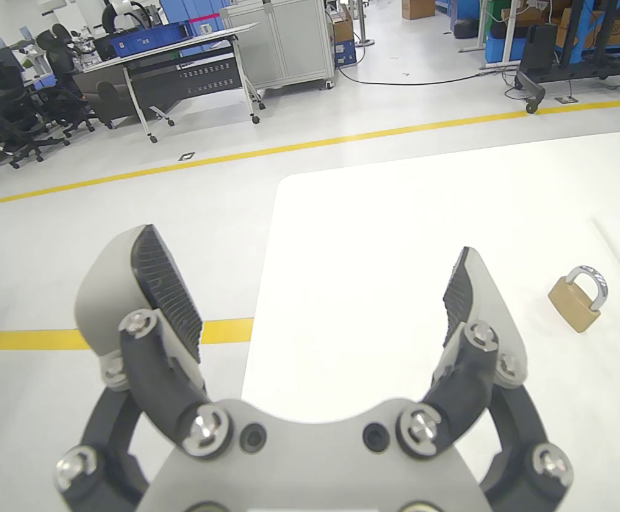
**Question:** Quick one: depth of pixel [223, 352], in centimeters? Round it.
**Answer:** 111 cm

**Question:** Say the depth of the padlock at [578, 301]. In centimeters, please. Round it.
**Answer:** 25 cm

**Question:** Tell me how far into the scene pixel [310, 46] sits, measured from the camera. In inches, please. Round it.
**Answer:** 107 in

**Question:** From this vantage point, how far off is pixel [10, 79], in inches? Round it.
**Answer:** 106 in

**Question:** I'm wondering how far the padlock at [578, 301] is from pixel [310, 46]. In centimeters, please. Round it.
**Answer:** 326 cm

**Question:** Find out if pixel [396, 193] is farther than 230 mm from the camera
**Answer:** yep

